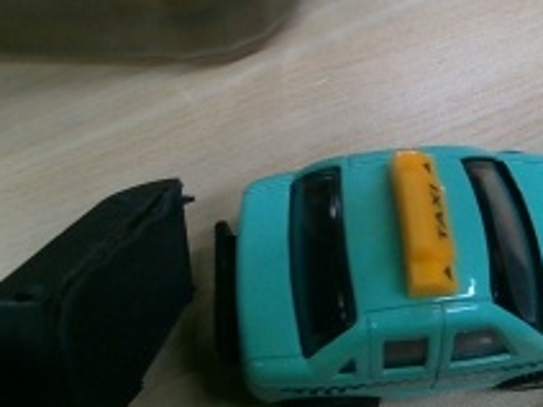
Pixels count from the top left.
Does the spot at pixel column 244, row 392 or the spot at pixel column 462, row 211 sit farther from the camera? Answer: the spot at pixel column 244, row 392
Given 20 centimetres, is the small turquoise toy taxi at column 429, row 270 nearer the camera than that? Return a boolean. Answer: true
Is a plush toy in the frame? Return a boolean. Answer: false
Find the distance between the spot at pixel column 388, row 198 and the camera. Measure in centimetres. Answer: 8 centimetres
